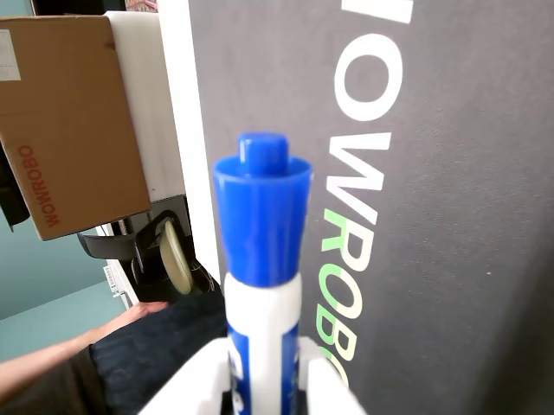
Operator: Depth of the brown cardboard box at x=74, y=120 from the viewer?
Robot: Around 60.2cm.
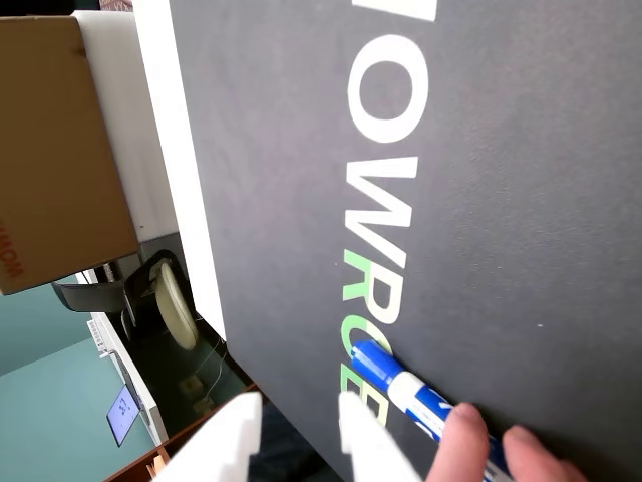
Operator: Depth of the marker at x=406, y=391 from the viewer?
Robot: Around 17.1cm.
